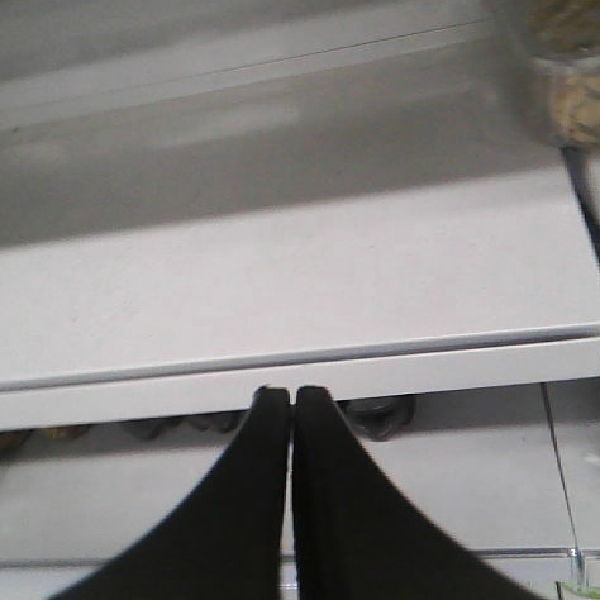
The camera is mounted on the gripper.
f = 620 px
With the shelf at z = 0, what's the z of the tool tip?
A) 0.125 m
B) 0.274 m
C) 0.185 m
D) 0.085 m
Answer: C
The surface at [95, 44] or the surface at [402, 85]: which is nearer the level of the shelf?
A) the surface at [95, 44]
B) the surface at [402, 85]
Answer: B
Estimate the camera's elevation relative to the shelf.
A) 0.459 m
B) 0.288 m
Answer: B
